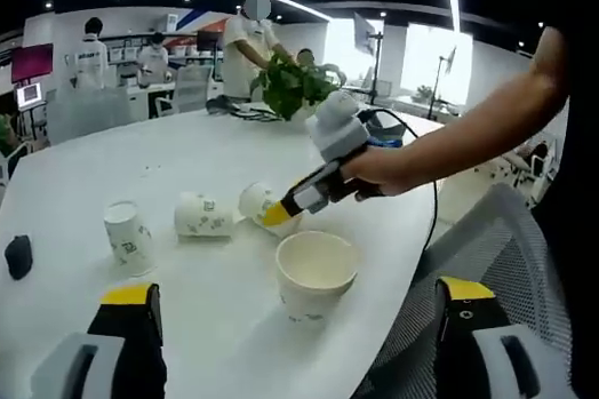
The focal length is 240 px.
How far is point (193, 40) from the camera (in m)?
4.798
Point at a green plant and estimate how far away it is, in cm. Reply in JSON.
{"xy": [289, 86], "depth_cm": 80.4}
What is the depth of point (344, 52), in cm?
538.3
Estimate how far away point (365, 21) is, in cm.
194.6
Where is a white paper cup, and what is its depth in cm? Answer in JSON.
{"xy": [316, 261], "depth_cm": 22.8}
